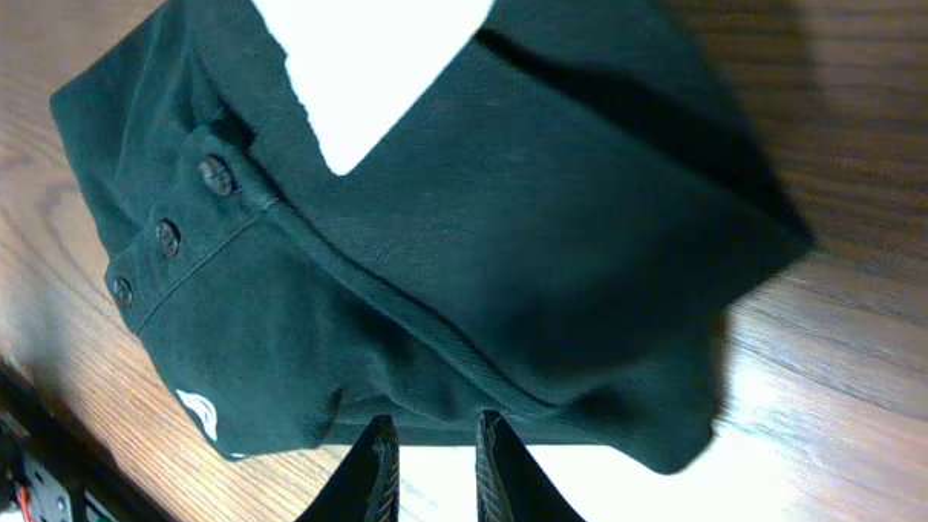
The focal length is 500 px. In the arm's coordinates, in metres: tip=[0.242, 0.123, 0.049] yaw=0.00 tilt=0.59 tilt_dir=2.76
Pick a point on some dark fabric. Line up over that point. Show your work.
Dark fabric: at (501, 274)
Going straight down, the gripper lands at: (514, 378)
Gap right in the image: about -0.005 m
Gap up in the image: about 0.027 m
Image right, in the arm's axes = (cos(yaw), sin(yaw)) = (cos(0.00), sin(0.00)) = (1.000, 0.000)
Image up, in the arm's axes = (-sin(yaw), cos(yaw)) = (0.000, 1.000)
Move = gap right * image right + gap up * image up = -0.005 * (1.000, 0.000) + 0.027 * (0.000, 1.000) = (-0.005, 0.027) m
Goal = tip + move = (0.242, 0.123) + (-0.005, 0.027) = (0.237, 0.150) m
Length of the move = sqrt((-0.005)^2 + 0.027^2) = 0.027 m
Already lined up (within 0.02 m)? 0.027 >= 0.02, so no
